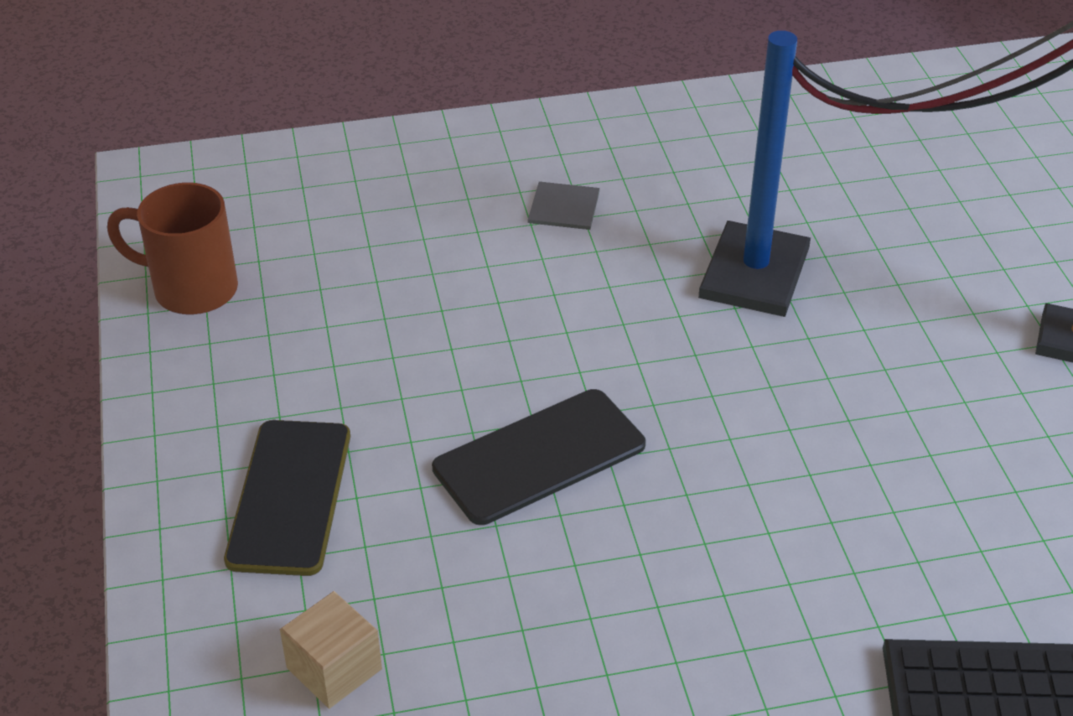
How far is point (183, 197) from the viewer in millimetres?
1339

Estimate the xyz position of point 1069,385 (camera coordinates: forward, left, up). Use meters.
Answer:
(1.277, -0.421, -0.022)

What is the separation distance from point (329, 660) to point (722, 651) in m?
0.265

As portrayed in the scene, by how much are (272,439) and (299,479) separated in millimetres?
48

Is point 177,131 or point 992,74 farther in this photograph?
point 177,131

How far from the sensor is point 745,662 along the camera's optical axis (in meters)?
1.085

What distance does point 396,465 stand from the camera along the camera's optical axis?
1.216 metres

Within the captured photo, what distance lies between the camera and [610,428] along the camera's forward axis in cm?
123.3

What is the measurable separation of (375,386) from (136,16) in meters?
1.748

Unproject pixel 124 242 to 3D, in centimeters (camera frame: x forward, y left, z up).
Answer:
(135.2, 34.4, 9.6)

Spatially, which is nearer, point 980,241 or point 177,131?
point 980,241

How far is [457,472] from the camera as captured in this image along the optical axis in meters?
1.200

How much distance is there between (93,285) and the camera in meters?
2.295

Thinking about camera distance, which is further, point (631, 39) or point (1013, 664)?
point (631, 39)

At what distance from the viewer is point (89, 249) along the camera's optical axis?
2353 mm

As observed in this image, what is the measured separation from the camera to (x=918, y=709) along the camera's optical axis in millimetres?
1038

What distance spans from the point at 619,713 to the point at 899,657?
0.190 meters
